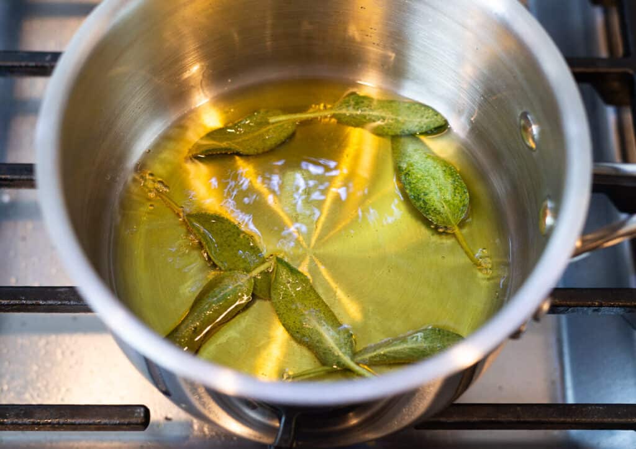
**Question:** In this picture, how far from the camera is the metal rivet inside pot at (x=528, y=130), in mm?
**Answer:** 312 mm

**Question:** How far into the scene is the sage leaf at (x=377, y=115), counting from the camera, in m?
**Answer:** 0.355 m

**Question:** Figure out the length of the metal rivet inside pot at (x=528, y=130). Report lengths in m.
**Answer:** 0.013 m

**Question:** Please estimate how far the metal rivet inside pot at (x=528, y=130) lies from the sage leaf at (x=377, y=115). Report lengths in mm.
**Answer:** 64 mm

